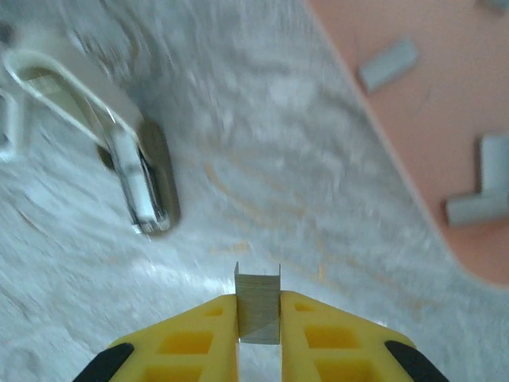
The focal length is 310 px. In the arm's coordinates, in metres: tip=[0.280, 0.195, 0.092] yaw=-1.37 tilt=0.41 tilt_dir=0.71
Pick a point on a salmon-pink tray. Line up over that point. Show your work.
Salmon-pink tray: pixel (445, 111)
Where the gripper would land: (259, 309)
Offset right in the image ≈ 0.076 m
Offset up in the image ≈ 0.067 m
Image right, in the arm's axes = (cos(yaw), sin(yaw)) = (cos(-1.37), sin(-1.37)) = (0.199, -0.980)
Image up, in the arm's axes = (-sin(yaw), cos(yaw)) = (0.980, 0.199)
Move = offset right · image right + offset up · image up = 0.076 · (0.199, -0.980) + 0.067 · (0.980, 0.199) = (0.081, -0.061) m
Goal = tip + move = (0.280, 0.195) + (0.081, -0.061) = (0.361, 0.134) m
Length of the move = √(0.081² + (-0.061)²) = 0.101 m
Lined up already (within 0.02 m)? 0.101 ≥ 0.02, so no
